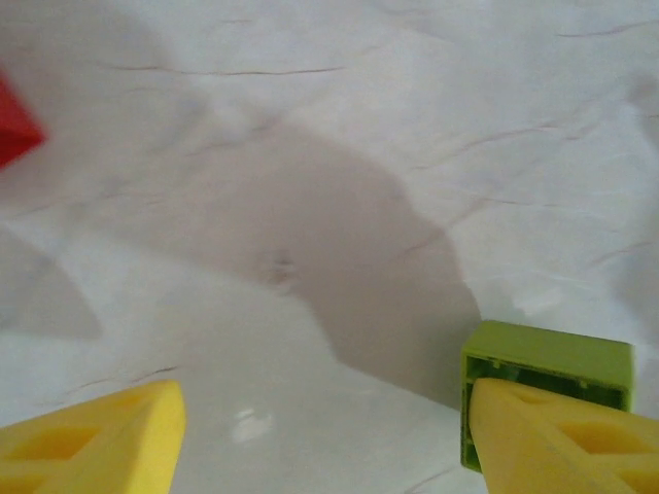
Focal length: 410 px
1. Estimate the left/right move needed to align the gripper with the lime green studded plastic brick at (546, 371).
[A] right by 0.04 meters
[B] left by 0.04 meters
A
